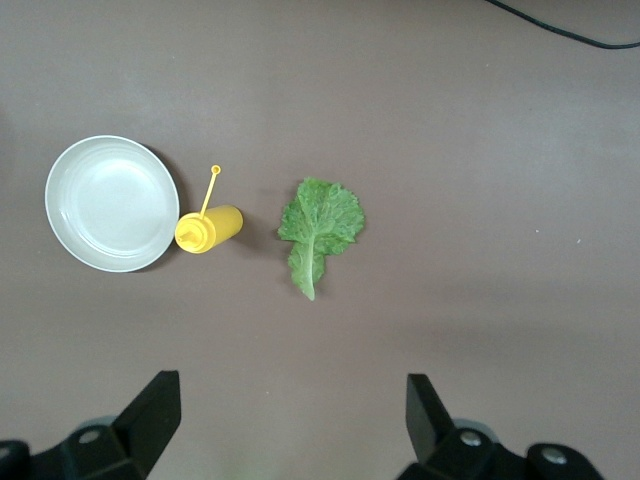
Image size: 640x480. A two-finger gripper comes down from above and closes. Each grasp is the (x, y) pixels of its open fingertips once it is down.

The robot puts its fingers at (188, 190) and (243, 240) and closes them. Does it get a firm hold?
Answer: No

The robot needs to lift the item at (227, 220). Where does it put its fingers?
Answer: [[190, 197], [205, 264]]

